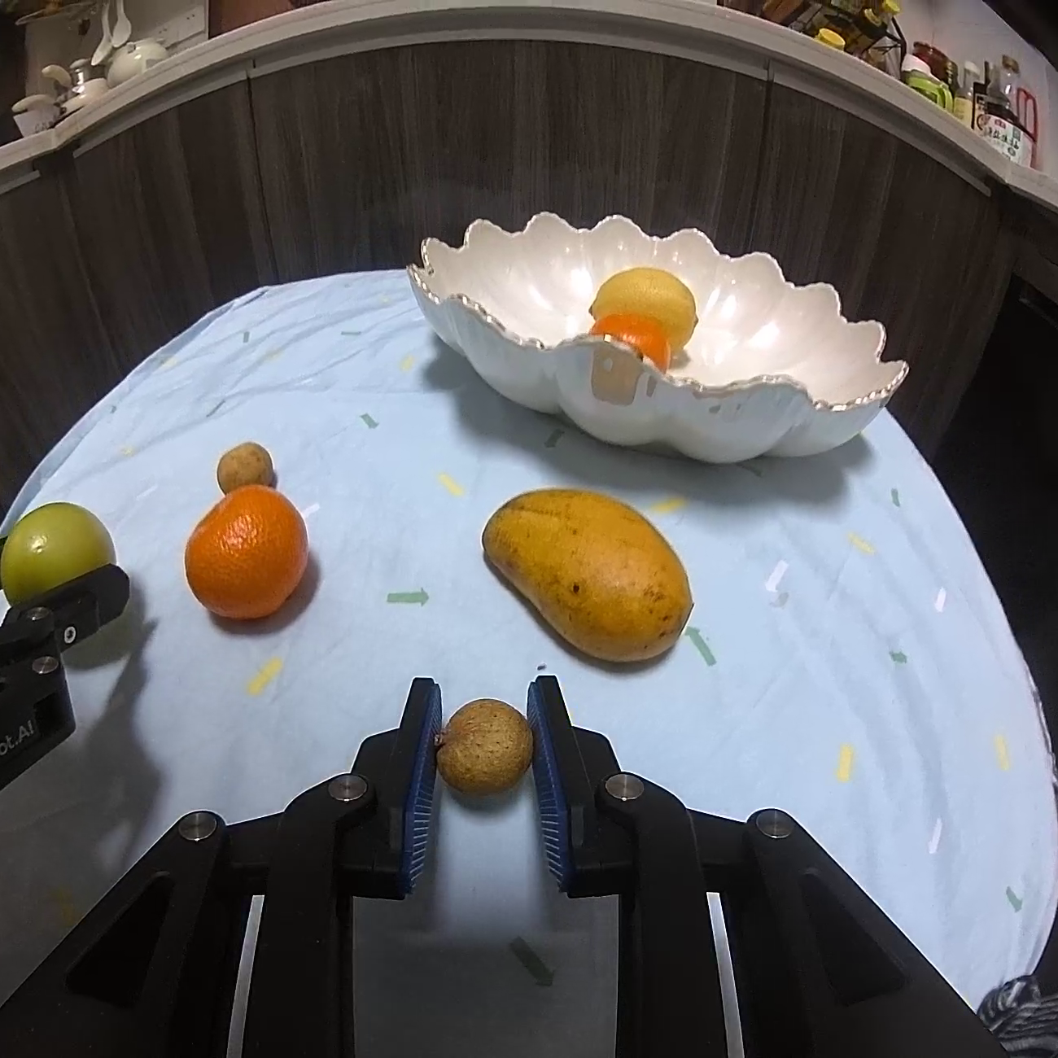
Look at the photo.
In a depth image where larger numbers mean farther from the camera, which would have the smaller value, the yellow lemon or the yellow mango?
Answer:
the yellow mango
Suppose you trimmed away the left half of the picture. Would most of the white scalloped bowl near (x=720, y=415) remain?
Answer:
yes
